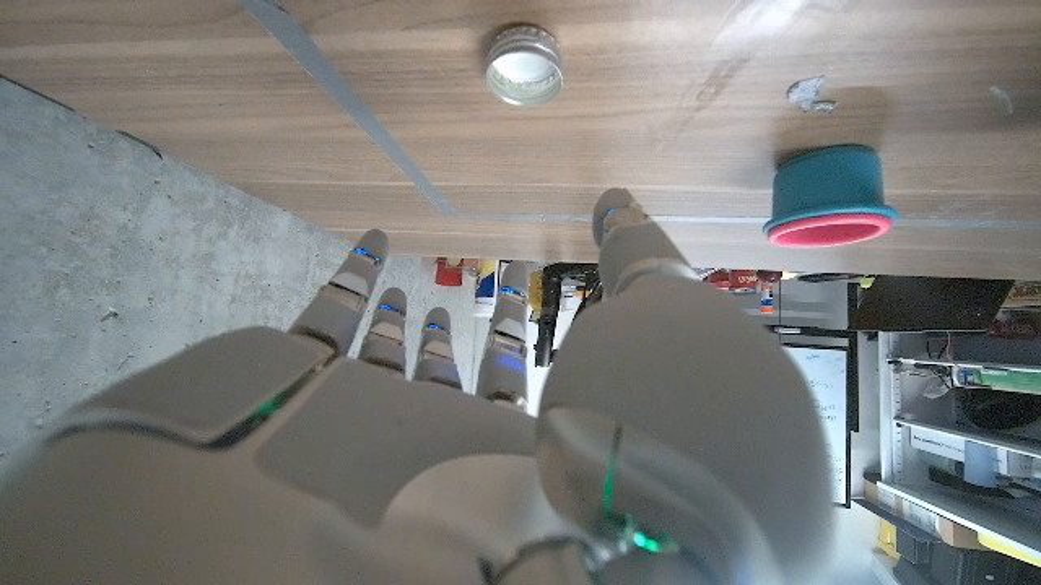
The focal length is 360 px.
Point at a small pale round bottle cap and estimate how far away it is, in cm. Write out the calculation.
Location: (526, 65)
Edges: (487, 65), (561, 65)
Size in pixels = 561 - 487 = 74 px
Real size ≈ 3.7 cm
Depth = focal length · real size / size in pixels = 360 · 3.7 / 74 = 18.0 cm
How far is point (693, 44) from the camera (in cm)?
17.2
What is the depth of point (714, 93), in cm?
20.3
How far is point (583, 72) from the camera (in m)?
0.19
